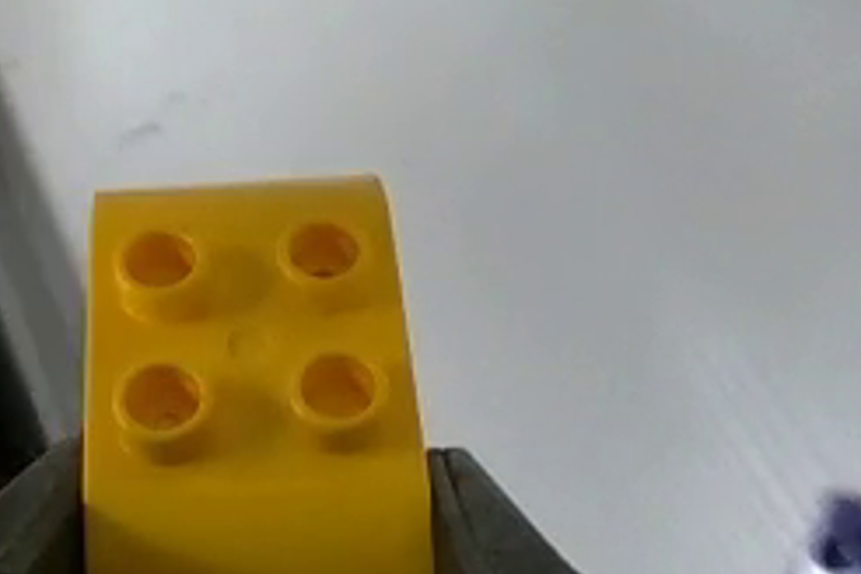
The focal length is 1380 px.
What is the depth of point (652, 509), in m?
0.332
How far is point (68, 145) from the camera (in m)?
0.568
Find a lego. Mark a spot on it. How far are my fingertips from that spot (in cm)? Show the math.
Where the fingertips would meet: pixel (267, 475), depth ≈ 14.9 cm
Lego: pixel (257, 481), depth ≈ 12.7 cm
Forward = object depth - fingertip depth = 12.7 - 14.9 = -2.2 cm
Right of the fingertips ≈ 0.0 cm
Down from the fingertips ≈ -0.2 cm
Total distance = √(forward² + right² + down²) = √((-2.2)² + 0.0² + (-0.2)²) = 2.2 cm
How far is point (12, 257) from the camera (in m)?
0.580
